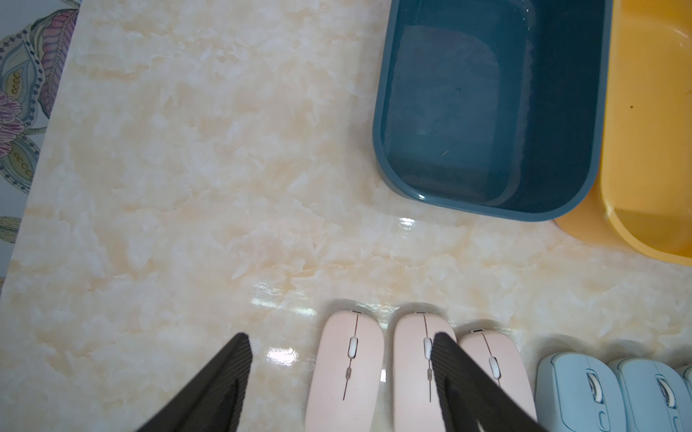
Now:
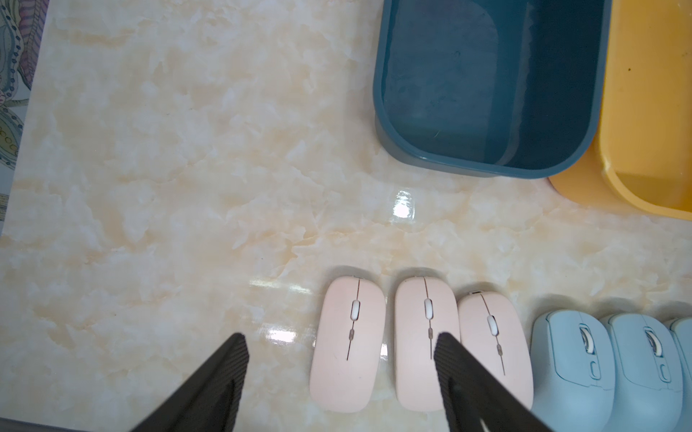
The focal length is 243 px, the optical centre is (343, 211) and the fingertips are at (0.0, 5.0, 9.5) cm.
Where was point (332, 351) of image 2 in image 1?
[328, 389]
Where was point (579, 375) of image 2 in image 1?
[587, 426]
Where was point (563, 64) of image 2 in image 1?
[563, 105]
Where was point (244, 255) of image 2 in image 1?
[243, 285]
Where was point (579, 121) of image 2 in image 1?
[579, 167]
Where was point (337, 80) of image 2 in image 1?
[339, 114]
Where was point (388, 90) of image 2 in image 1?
[388, 129]
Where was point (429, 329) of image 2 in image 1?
[428, 370]
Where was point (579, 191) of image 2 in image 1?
[583, 230]
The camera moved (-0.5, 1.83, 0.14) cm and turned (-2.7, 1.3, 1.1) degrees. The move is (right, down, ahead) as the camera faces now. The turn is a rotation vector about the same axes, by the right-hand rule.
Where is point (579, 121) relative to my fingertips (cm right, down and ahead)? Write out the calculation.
Same point in image 1: (579, 167)
Lens distortion: small, but non-square pixels can throw off triangulation
Depth by eye ≈ 18.0 cm
Right of the camera ≈ 17.6 cm
Down from the camera ≈ -6.2 cm
From the fingertips = (right, down, depth) - fingertips = (17.6, -6.2, 18.0) - (0.0, 5.0, 9.5) = (17.6, -11.2, 8.5) cm
Between the fingers? no
